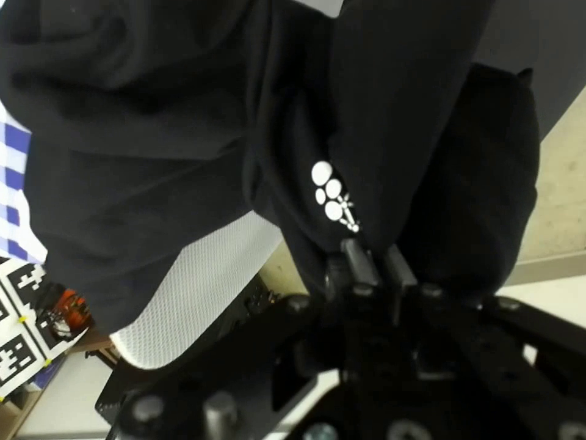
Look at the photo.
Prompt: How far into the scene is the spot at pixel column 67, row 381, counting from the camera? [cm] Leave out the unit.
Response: 202.7

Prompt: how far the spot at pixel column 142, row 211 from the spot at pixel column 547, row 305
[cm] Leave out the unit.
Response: 154.7

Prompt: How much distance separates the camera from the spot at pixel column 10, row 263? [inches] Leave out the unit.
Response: 71.4

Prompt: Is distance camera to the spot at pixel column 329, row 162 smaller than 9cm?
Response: No

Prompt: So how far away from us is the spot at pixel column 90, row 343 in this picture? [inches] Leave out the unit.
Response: 69.4

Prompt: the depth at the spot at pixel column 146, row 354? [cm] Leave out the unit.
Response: 32.0

